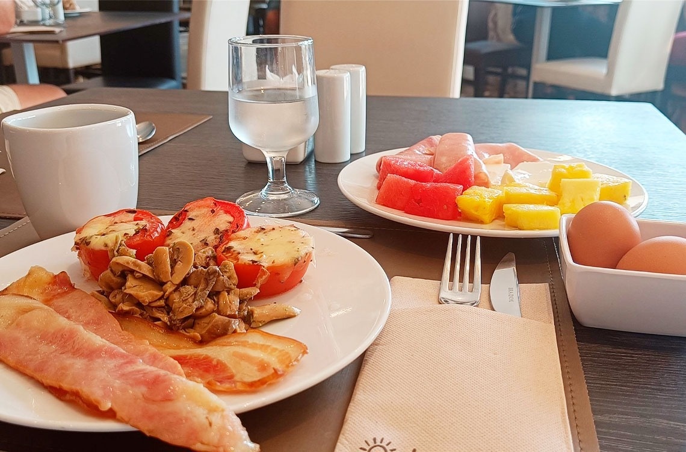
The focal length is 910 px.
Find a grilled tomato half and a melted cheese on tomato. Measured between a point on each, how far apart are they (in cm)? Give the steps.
Grilled tomato half: at (268, 257), depth ≈ 56.0 cm
Melted cheese on tomato: at (270, 244), depth ≈ 57.6 cm
Difference in the image plane ≈ 0.7 cm
Depth difference = 57.6 - 56.0 = 1.6 cm
Straight-line distance = √(difference in the image plane² + depth difference²) = √(0.7² + 1.6²) = 1.7 cm
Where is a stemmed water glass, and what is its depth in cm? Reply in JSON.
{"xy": [274, 113], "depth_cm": 73.3}
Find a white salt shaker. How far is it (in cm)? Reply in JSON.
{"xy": [333, 117], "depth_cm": 86.2}
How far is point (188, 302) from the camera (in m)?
0.528
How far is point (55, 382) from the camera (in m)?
0.474
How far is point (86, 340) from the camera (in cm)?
49.0
